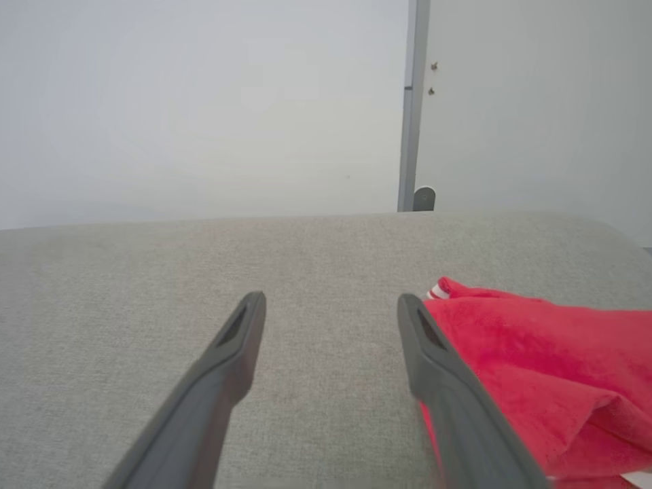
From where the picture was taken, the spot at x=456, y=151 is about 673 mm away.
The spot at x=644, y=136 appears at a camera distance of 619 mm.
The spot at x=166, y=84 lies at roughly 558 mm from the camera.
